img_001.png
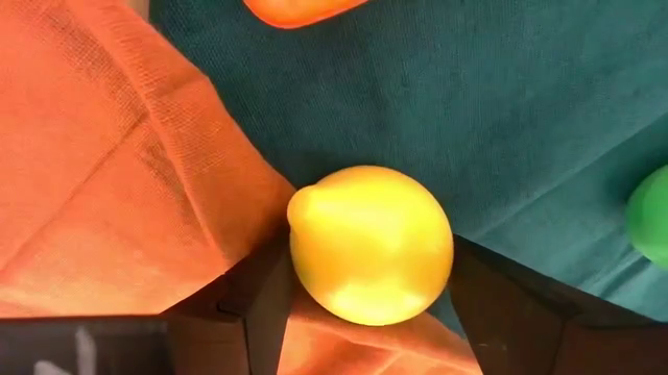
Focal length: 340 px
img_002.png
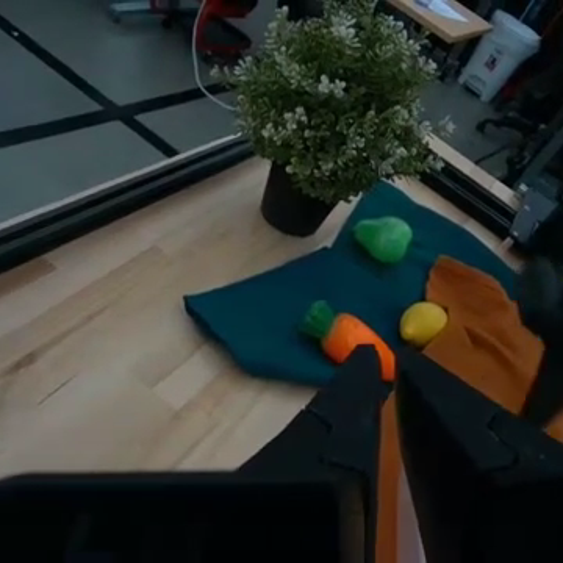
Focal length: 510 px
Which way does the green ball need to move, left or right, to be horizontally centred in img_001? Left.
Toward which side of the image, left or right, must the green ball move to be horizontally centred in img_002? Left.
